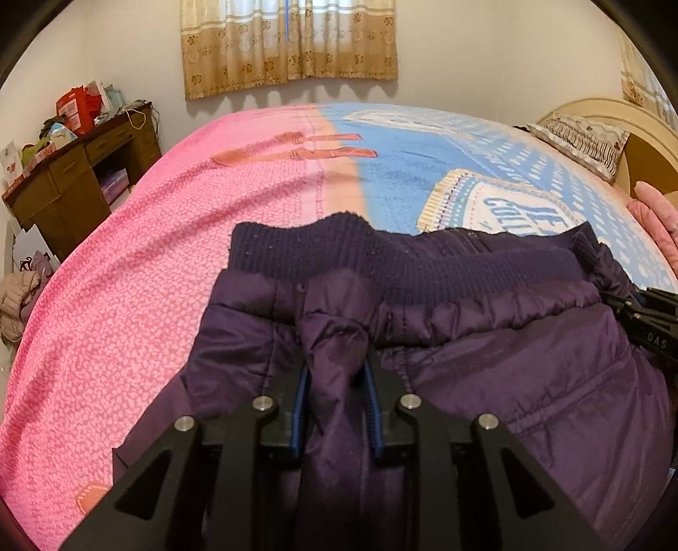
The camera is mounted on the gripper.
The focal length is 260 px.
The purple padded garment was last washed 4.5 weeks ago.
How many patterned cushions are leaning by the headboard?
Just one
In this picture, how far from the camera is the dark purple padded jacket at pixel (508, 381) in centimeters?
10.2 cm
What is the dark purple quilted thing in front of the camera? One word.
Jacket
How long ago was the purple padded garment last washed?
It was last washed 4.5 weeks ago.
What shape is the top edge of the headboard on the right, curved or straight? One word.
Curved
